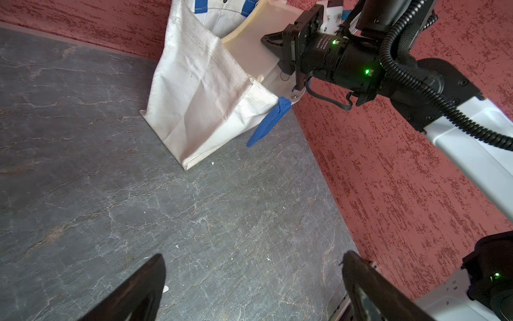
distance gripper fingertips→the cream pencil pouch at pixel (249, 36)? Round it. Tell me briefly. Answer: Measured from the fingertips, the cream pencil pouch at pixel (249, 36) is 39 centimeters away.
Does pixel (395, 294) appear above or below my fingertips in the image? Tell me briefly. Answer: Pixel (395, 294) appears below the fingertips in the image.
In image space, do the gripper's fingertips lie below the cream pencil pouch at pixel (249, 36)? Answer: Yes.
